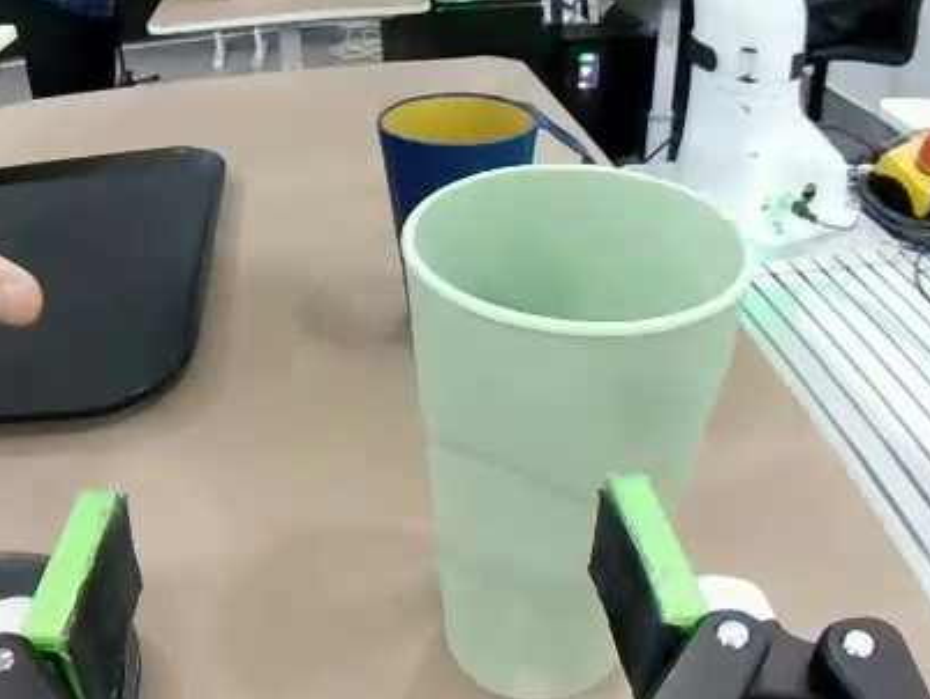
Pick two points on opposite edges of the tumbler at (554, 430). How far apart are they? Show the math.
Real size ≈ 7.4 cm
Opposite edges: (427, 445), (710, 413)
Size in pixels = √((710 − 427)² + (445 − 413)²) = 285 px
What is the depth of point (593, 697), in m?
0.25
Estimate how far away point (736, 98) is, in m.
0.73
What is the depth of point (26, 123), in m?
0.84
